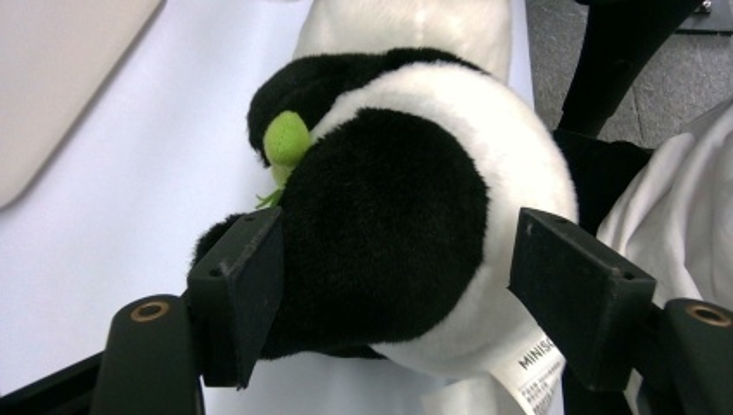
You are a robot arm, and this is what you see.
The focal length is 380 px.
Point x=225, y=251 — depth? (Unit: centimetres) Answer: 7.4cm
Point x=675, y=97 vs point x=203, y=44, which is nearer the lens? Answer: point x=203, y=44
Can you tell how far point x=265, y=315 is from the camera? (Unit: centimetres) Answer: 8.1cm
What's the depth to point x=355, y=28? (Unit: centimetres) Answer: 16.4cm
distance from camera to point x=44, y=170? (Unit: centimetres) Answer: 27.3cm
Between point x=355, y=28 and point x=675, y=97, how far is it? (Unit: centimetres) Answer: 121.6cm
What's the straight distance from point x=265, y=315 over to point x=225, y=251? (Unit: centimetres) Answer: 1.8cm
